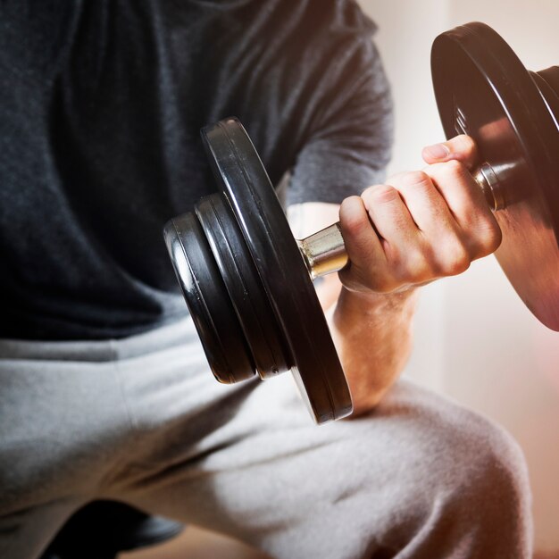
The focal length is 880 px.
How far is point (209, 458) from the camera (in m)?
0.862
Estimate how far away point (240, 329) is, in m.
0.565
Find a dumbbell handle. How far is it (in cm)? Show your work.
Pixel: (332, 239)
Endpoints: (304, 259), (498, 182)
Apparent size = sqrt((498 - 304)^2 + (259 - 182)^2) = 209 px
Physical size: about 13.9 cm
Distance = focal length * physical size / apparent size = 880 * 13.9 / 209 = 58.5 cm
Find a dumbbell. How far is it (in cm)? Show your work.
Pixel: (282, 269)
Endpoints: (194, 320), (558, 113)
Apparent size = sqrt((558 - 194)^2 + (320 - 113)^2) = 419 px
Physical size: about 26.4 cm
Distance = focal length * physical size / apparent size = 880 * 26.4 / 419 = 55.4 cm
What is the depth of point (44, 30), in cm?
86.4
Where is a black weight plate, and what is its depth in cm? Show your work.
Pixel: (279, 268)
Endpoints: (221, 123), (338, 415)
Apparent size = sqrt((338 - 221)^2 + (415 - 123)^2) = 315 px
Physical size: about 19.1 cm
Distance = focal length * physical size / apparent size = 880 * 19.1 / 315 = 53.4 cm
